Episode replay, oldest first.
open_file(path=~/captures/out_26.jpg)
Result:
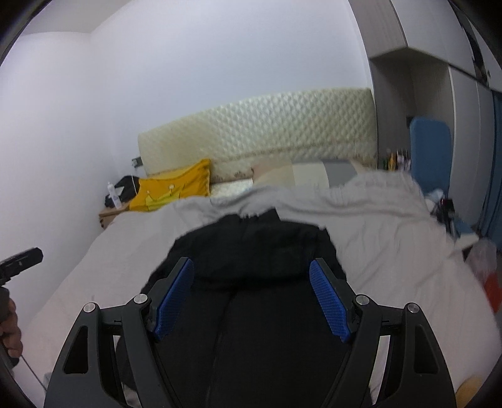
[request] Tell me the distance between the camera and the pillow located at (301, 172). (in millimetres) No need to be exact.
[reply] 923
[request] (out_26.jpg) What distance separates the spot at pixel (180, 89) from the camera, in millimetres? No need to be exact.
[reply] 1108
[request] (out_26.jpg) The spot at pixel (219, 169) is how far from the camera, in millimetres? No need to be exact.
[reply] 1260
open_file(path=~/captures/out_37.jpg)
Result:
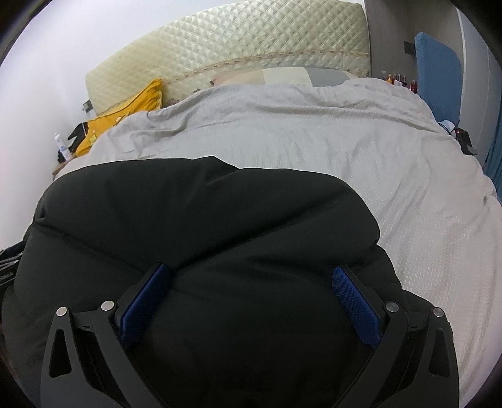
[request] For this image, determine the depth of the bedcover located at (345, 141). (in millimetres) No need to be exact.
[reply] 320
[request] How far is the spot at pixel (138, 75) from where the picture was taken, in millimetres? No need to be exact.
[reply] 742
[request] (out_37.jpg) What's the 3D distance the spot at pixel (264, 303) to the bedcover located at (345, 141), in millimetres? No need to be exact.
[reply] 338
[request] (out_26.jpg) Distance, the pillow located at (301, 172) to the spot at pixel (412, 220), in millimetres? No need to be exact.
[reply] 573
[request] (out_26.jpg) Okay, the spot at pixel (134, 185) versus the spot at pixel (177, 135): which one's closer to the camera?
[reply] spot at pixel (177, 135)
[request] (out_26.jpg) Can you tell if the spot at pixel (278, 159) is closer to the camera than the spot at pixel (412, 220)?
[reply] No
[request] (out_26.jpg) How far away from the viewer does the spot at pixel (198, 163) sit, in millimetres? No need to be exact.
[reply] 1198
